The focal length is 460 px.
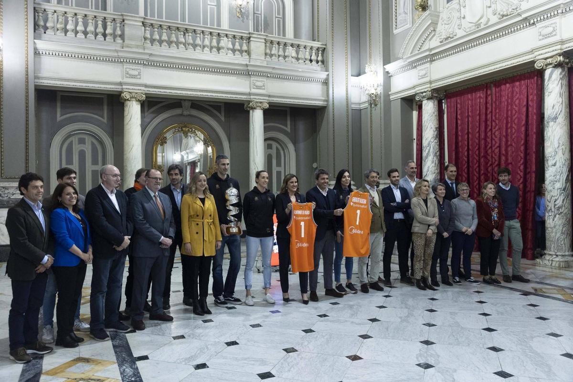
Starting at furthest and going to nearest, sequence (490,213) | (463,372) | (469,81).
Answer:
(469,81) > (490,213) > (463,372)

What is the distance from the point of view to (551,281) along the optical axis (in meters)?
6.32

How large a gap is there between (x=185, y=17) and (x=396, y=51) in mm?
5281

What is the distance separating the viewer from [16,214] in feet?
11.6

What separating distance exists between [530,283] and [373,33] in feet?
22.8

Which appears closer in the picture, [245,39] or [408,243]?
[408,243]

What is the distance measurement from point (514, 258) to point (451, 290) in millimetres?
1192

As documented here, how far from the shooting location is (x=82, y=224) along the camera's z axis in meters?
4.01

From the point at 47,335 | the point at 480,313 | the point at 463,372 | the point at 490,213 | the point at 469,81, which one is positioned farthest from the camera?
the point at 469,81

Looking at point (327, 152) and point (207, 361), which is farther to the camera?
point (327, 152)

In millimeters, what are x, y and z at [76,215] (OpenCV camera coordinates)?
(-1835, 215, 3994)

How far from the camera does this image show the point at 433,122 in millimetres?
9680

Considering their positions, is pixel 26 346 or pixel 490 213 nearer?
pixel 26 346

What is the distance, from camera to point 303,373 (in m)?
3.40

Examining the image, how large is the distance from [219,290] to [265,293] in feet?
1.88

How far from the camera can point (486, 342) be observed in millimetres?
4047

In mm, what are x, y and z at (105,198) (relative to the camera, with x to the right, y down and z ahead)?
(-1631, 67, 4121)

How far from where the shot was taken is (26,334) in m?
3.75

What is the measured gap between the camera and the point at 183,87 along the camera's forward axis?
10047mm

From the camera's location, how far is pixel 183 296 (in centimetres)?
574

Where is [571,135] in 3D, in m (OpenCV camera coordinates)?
(4.61, -0.89, 7.39)

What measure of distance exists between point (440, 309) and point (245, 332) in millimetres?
2228

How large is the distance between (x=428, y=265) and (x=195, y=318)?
10.2 ft
